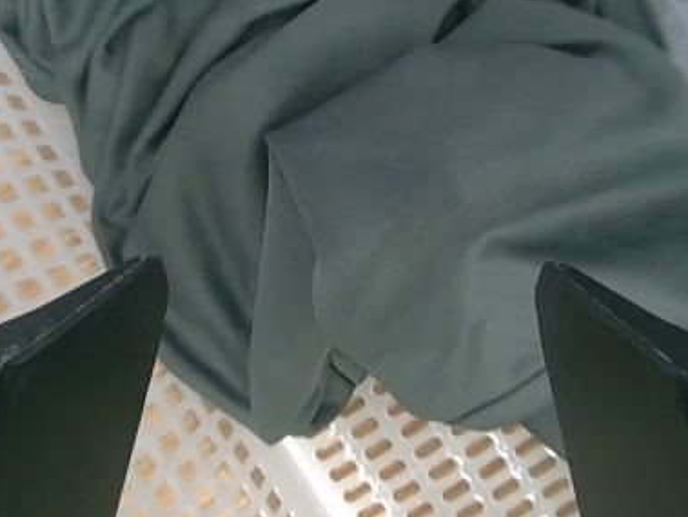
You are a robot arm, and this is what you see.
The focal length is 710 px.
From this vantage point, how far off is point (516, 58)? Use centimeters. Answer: 21.0 cm.
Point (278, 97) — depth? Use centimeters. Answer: 21.6 cm.
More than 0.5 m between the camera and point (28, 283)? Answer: Nope.
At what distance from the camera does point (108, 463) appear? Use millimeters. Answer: 120 mm.
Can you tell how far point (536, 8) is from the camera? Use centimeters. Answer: 21.3 cm.
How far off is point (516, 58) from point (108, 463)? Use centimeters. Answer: 15.8 cm.
